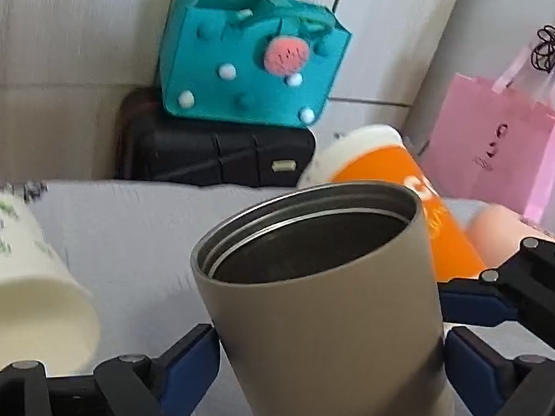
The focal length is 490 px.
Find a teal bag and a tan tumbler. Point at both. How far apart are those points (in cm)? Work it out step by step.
Teal bag: at (243, 55), depth: about 73.4 cm
Tan tumbler: at (316, 286), depth: about 11.0 cm
Gap in the image plane: about 30.5 cm
Depth gap = 73.4 - 11.0 = 62.4 cm
Distance = sqrt(gap in the image plane^2 + depth gap^2) = sqrt(30.5^2 + 62.4^2) = 69.5 cm
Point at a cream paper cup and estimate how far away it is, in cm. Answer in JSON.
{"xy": [10, 256], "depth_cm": 16.0}
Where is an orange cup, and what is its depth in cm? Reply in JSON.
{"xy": [371, 153], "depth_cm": 31.2}
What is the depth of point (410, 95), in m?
1.292
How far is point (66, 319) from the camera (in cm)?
18.4
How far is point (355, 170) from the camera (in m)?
0.306
